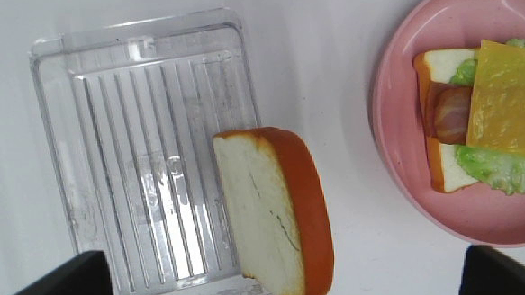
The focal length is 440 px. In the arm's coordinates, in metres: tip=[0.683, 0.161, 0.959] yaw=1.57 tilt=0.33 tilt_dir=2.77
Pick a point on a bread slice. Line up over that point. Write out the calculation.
Bread slice: pixel (268, 177)
Where the gripper would land: (251, 202)
Gap right in the image ≈ 0.007 m
Gap up in the image ≈ 0.018 m
Image right, in the arm's axes = (cos(yaw), sin(yaw)) = (cos(1.57), sin(1.57)) = (0.001, 1.000)
Image up, in the arm's axes = (-sin(yaw), cos(yaw)) = (-1.000, 0.001)
Move = gap right · image right + gap up · image up = 0.007 · (0.001, 1.000) + 0.018 · (-1.000, 0.001) = (-0.018, 0.007) m
Target = tip + move = (0.683, 0.161) + (-0.018, 0.007) = (0.665, 0.168) m
Distance to move = √((-0.018)² + 0.007²) = 0.019 m
Lined up to begin with (within 0.02 m)? 0.019 < 0.02, so yes
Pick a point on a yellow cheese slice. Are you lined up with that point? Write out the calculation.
Yellow cheese slice: pixel (523, 105)
Where the gripper would land: (251, 202)
Gap right in the image ≈ 0.206 m
Gap up in the image ≈ 0.067 m
Image right, in the arm's axes = (cos(yaw), sin(yaw)) = (cos(1.57), sin(1.57)) = (0.001, 1.000)
Image up, in the arm's axes = (-sin(yaw), cos(yaw)) = (-1.000, 0.001)
Move = gap right · image right + gap up · image up = 0.206 · (0.001, 1.000) + 0.067 · (-1.000, 0.001) = (-0.067, 0.206) m
Target = tip + move = (0.683, 0.161) + (-0.067, 0.206) = (0.616, 0.367) m
Distance to move = √((-0.067)² + 0.206²) = 0.217 m
Lined up (within 0.02 m)? 0.217 ≥ 0.02, so no
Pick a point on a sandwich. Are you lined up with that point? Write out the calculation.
Sandwich: pixel (497, 101)
Where the gripper would land: (251, 202)
Gap right in the image ≈ 0.185 m
Gap up in the image ≈ 0.069 m
Image right, in the arm's axes = (cos(yaw), sin(yaw)) = (cos(1.57), sin(1.57)) = (0.001, 1.000)
Image up, in the arm's axes = (-sin(yaw), cos(yaw)) = (-1.000, 0.001)
Move = gap right · image right + gap up · image up = 0.185 · (0.001, 1.000) + 0.069 · (-1.000, 0.001) = (-0.069, 0.185) m
Target = tip + move = (0.683, 0.161) + (-0.069, 0.185) = (0.614, 0.346) m
Distance to move = √((-0.069)² + 0.185²) = 0.197 m
Lined up (within 0.02 m)? 0.197 ≥ 0.02, so no
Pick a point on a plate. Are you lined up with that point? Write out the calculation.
Plate: pixel (495, 6)
Where the gripper would land: (251, 202)
Gap right in the image ≈ 0.199 m
Gap up in the image ≈ 0.148 m
Image right, in the arm's axes = (cos(yaw), sin(yaw)) = (cos(1.57), sin(1.57)) = (0.001, 1.000)
Image up, in the arm's axes = (-sin(yaw), cos(yaw)) = (-1.000, 0.001)
Move = gap right · image right + gap up · image up = 0.199 · (0.001, 1.000) + 0.148 · (-1.000, 0.001) = (-0.148, 0.199) m
Target = tip + move = (0.683, 0.161) + (-0.148, 0.199) = (0.535, 0.360) m
Distance to move = √((-0.148)² + 0.199²) = 0.248 m
Lined up (within 0.02 m)? 0.248 ≥ 0.02, so no
